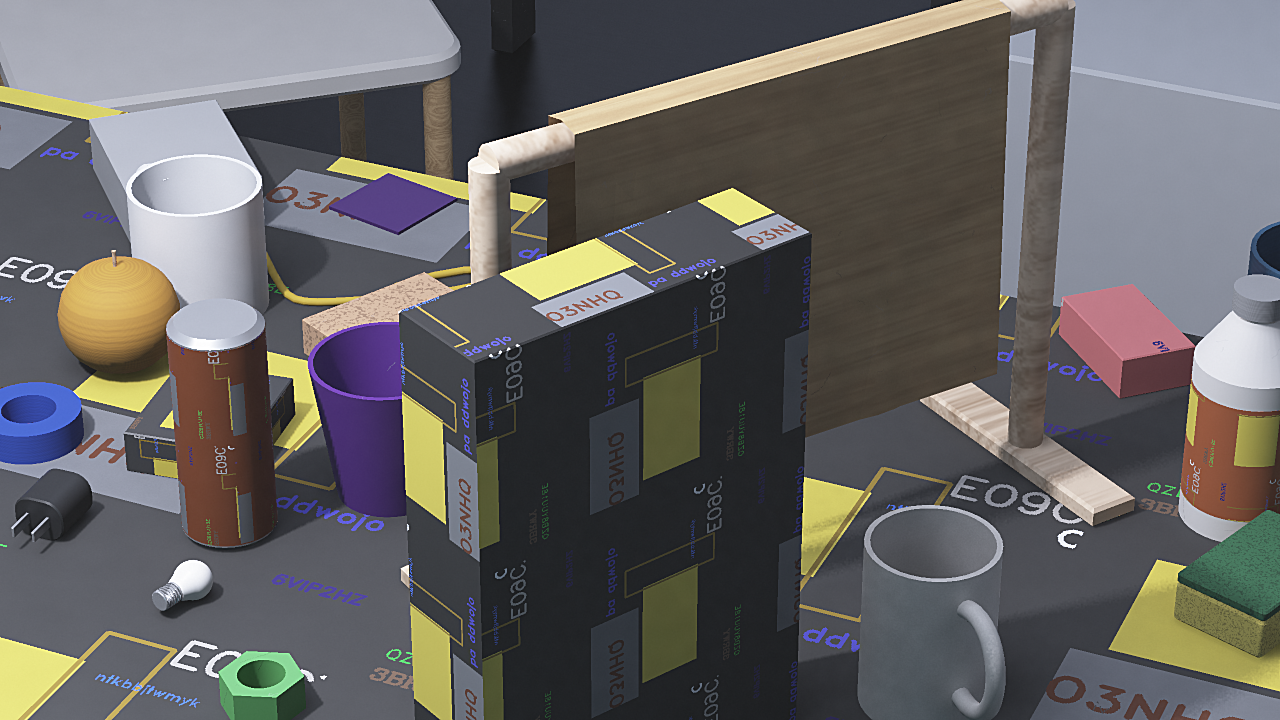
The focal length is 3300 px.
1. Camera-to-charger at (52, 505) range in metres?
1.82 m.
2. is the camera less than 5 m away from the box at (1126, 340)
yes
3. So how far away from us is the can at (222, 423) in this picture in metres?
Estimated at 1.78 m.
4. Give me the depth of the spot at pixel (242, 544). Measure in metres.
I'd say 1.82 m.
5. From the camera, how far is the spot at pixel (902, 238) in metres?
Its depth is about 1.75 m.
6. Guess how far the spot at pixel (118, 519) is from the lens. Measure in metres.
It's about 1.85 m away.
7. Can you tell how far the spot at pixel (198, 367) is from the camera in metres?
It's 1.76 m away.
